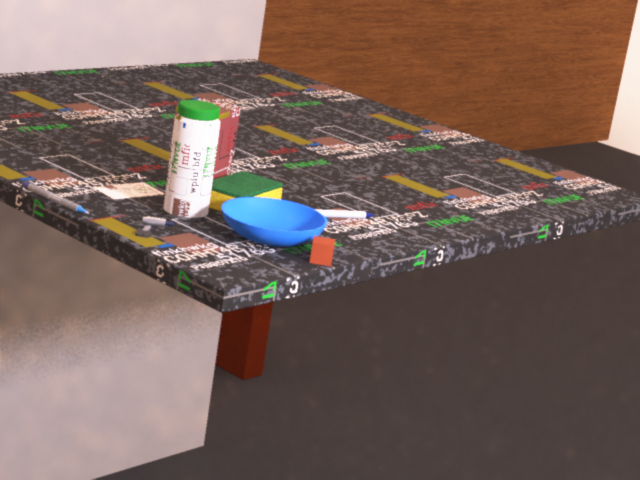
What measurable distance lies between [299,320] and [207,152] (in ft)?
7.321

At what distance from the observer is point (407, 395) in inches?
151.97

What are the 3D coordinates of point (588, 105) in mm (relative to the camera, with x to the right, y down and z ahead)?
(1180, -591, 6787)

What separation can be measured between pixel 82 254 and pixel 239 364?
903 millimetres

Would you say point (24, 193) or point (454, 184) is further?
point (454, 184)

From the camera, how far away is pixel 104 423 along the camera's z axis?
124.68 inches

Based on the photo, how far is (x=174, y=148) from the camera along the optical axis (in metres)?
2.042

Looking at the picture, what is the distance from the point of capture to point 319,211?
7.103 ft

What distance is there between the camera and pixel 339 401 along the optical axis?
3762 millimetres

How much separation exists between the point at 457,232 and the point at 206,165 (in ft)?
1.279

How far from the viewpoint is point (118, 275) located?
306.1cm

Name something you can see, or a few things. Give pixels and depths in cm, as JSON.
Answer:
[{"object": "jar", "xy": [192, 160], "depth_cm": 203.4}, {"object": "card", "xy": [128, 190], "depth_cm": 215.1}]

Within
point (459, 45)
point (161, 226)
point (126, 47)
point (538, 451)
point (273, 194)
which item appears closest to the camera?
point (161, 226)

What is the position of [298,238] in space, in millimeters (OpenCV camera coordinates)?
(-28, -2, 1986)

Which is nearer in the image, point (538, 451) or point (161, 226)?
point (161, 226)

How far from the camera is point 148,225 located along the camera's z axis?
6.602 ft

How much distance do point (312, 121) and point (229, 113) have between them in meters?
0.543

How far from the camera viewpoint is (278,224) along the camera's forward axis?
2.085 m
